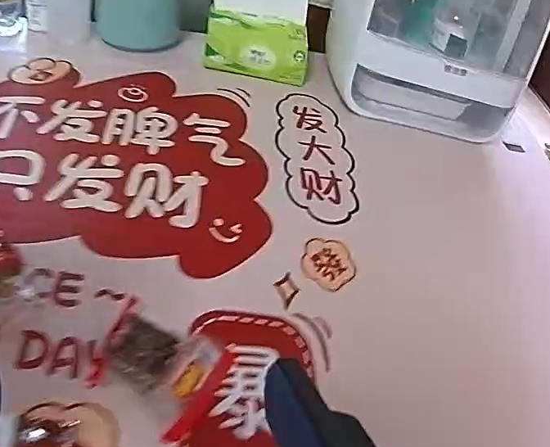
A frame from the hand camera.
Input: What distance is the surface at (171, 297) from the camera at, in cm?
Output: 36.5 centimetres
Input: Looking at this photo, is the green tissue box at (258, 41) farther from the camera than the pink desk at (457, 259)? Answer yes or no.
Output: Yes
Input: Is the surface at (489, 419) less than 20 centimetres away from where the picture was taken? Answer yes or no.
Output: No
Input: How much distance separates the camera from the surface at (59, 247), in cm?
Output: 36.9 centimetres
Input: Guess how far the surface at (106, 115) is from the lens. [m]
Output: 0.502 metres
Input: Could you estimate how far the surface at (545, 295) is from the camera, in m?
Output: 0.476 metres
